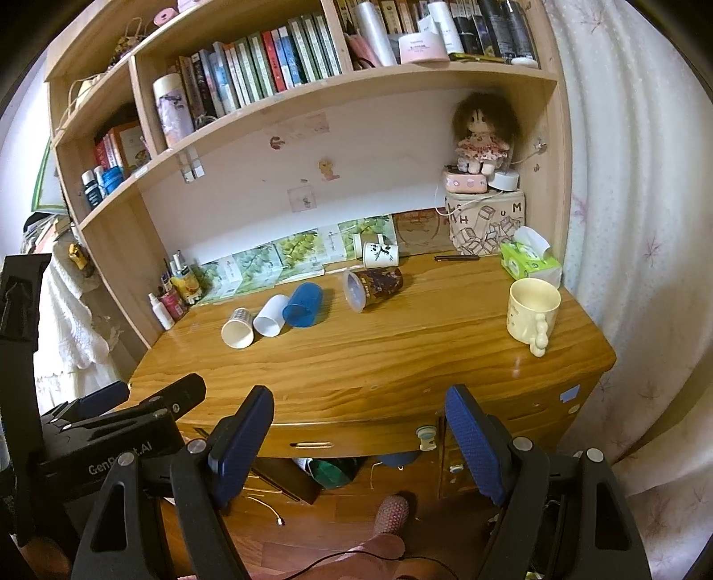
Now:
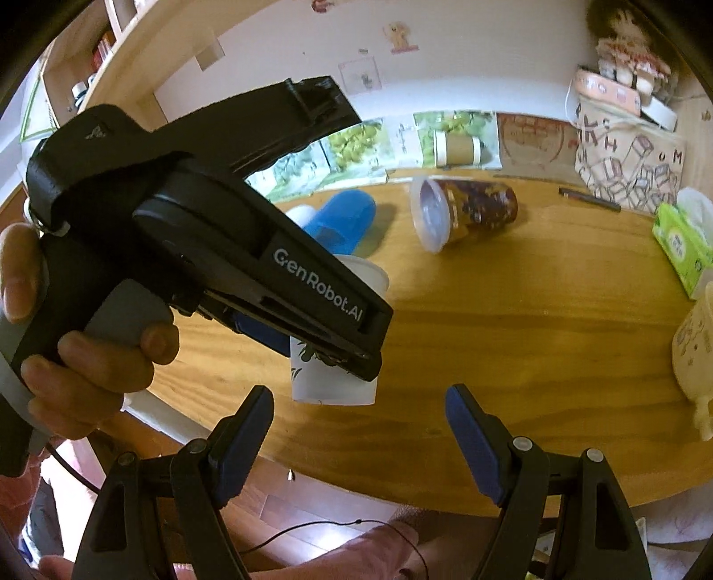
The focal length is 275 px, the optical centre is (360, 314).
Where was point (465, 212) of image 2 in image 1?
[372, 288]
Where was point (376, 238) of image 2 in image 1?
[325, 310]
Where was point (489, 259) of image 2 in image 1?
[390, 310]
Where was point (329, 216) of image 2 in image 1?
[299, 299]
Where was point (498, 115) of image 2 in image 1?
[393, 215]
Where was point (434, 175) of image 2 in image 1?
[355, 266]
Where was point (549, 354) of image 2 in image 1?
[425, 344]
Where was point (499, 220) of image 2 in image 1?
[392, 288]
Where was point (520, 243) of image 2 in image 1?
[410, 297]
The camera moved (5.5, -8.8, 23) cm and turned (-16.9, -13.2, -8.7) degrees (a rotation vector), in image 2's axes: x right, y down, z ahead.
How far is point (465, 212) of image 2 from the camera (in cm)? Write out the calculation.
In image 1: (372, 288)
Lens distortion: too large to triangulate
Depth by eye ≈ 24.8 cm
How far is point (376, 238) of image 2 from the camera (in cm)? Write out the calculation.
In image 1: (325, 310)
Lens distortion: small
Without the rotation = (325, 310) rotated by (16.9, 13.2, 8.7) degrees = (396, 225)
Shift in x = 396 - 376 = 20 px
Pixels from centre = 396 - 360 = 36 px
Depth = (focal length × move right - pixels from centre × move ahead) / shift = (275 × 5.5 - 36 × 23) / 20 = (1512.5 - 828) / 20 = 684.5 / 20 = 34.2 cm
